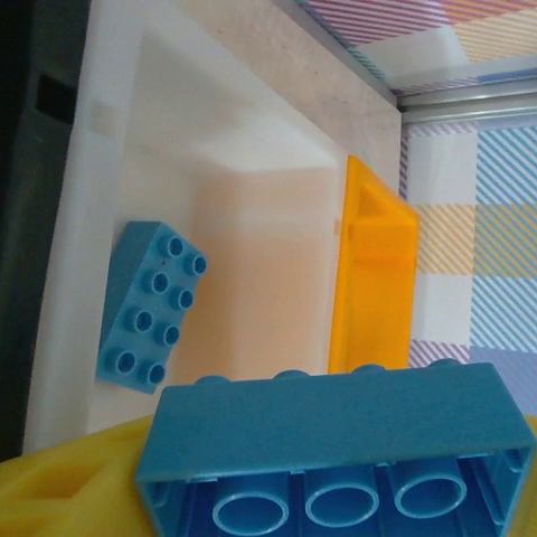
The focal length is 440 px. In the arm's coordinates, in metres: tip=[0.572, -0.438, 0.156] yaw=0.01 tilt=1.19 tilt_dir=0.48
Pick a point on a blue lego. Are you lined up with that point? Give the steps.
Blue lego: at (337, 435)
Going straight down, the gripper lands at: (338, 436)
Offset right in the image ≈ -0.020 m
Offset up in the image ≈ 0.009 m
Image right, in the arm's axes = (cos(yaw), sin(yaw)) = (cos(0.01), sin(0.01)) = (1.000, 0.010)
Image up, in the arm's axes = (-sin(yaw), cos(yaw)) = (-0.010, 1.000)
Move = offset right * image right + offset up * image up = -0.020 * (1.000, 0.010) + 0.009 * (-0.010, 1.000) = (-0.020, 0.009) m
Target = tip + move = (0.572, -0.438) + (-0.020, 0.009) = (0.552, -0.429) m
Length of the move = sqrt((-0.020)^2 + 0.009^2) = 0.022 m
Lined up (within 0.02 m)? 0.022 >= 0.02, so no
